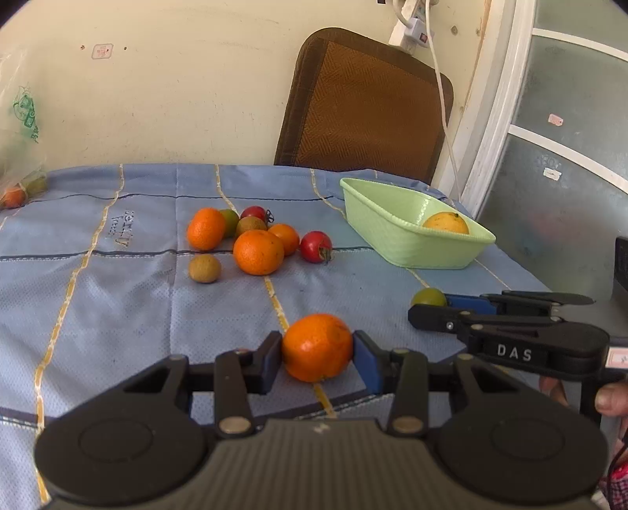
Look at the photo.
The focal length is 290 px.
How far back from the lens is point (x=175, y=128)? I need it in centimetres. It's about 37.7 cm away.
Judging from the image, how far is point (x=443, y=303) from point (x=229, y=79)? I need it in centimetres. That's roughly 42.9 cm.
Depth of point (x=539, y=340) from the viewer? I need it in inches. Around 4.6 in.
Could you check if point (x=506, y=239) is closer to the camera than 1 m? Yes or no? yes
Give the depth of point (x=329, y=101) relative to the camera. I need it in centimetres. About 43.6 cm from the camera.
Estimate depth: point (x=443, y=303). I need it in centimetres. 21.4 cm.
